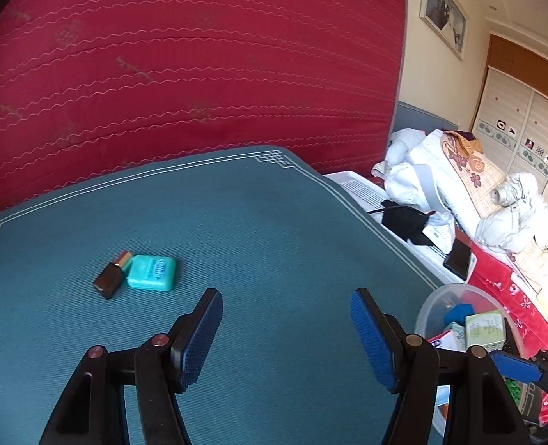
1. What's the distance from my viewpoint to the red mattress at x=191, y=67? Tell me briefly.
I'd estimate 0.431 m.
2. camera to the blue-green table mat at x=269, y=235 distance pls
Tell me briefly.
Depth: 0.322 m.
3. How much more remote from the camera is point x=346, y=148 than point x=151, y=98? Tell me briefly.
Approximately 0.466 m.
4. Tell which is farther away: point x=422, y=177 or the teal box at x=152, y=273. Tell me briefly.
I'd go with point x=422, y=177.
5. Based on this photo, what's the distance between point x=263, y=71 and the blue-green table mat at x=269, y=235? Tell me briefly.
I get 0.462 m.
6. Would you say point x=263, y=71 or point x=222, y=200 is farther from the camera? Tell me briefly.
Point x=263, y=71 is further.
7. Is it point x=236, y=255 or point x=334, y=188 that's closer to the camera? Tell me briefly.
It looks like point x=236, y=255 is nearer.
